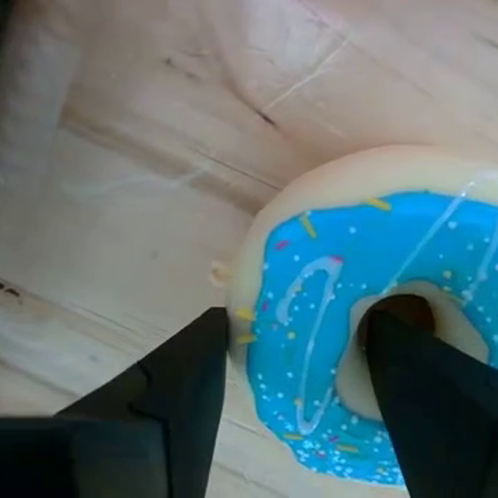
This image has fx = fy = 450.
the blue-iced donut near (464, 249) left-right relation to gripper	Right
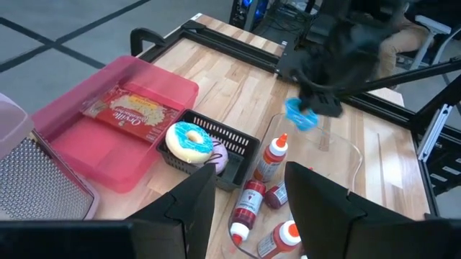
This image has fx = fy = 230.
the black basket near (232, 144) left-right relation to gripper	Left
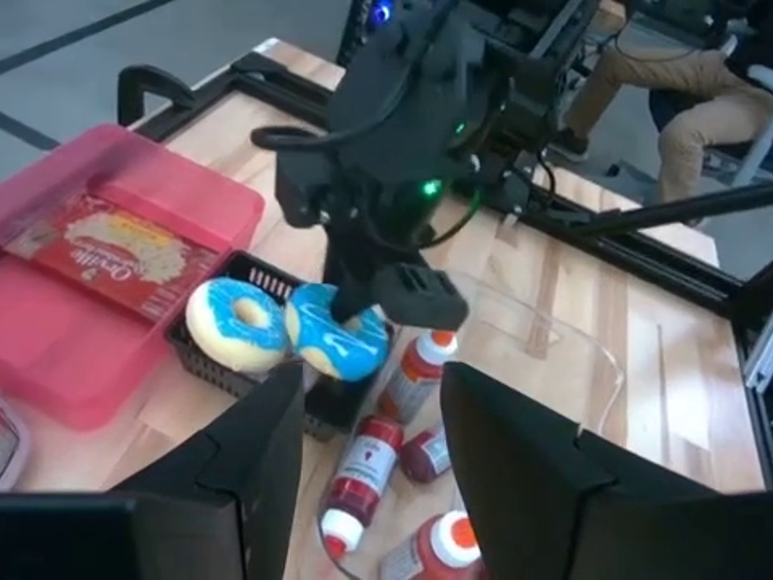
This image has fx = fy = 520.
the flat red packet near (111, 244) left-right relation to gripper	Left
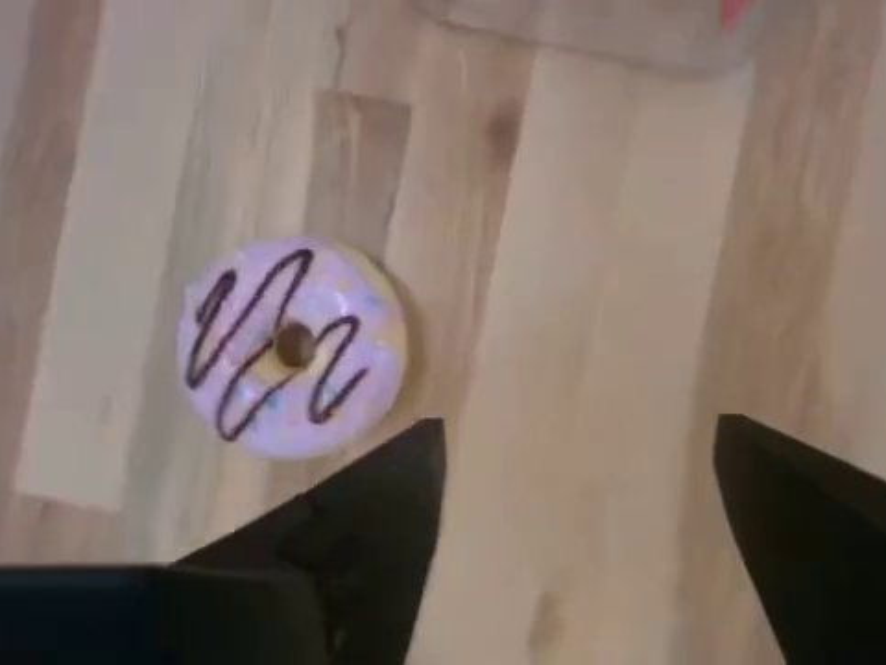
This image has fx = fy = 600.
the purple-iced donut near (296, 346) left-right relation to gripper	Left
